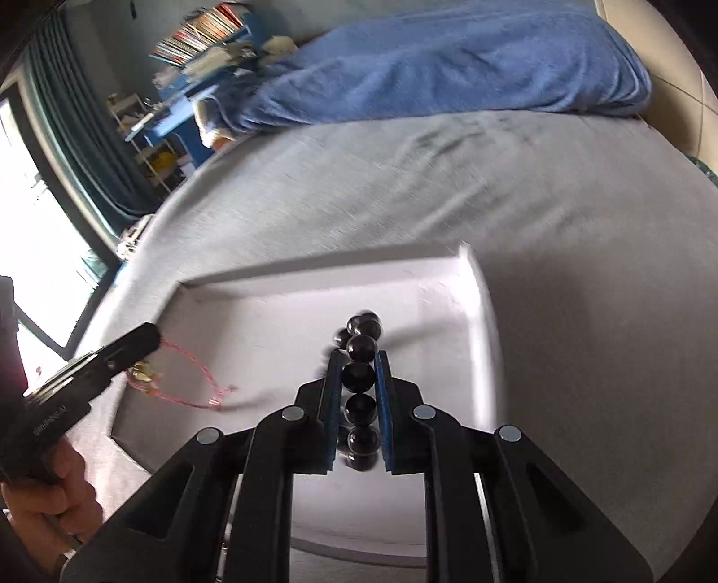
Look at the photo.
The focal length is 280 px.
Estimate how far from the lens the surface at (423,501) is. I need it in centimetres. Format: JSON
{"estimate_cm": 11.3}
Report the point-to-point distance between the surface at (413,215) and the surface at (236,388). I need it in centimetres. Format: JSON
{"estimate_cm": 23.2}
How much deeper does the surface at (297,104) sit in the image than the surface at (298,275)? I need it in centimetres. Format: JSON
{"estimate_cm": 41.7}
